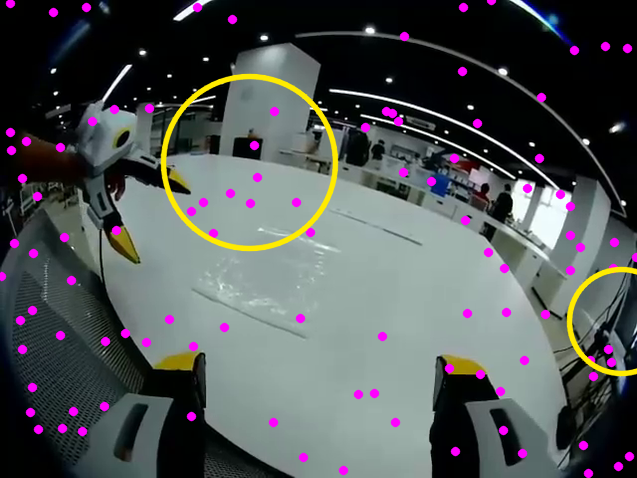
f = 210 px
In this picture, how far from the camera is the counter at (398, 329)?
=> ~26cm
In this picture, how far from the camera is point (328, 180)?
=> ~109cm
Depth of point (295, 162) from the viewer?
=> ~269cm
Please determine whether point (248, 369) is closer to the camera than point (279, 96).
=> yes
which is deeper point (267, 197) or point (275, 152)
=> point (275, 152)
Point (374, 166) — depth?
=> ~224cm
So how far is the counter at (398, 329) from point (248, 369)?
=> ~20cm
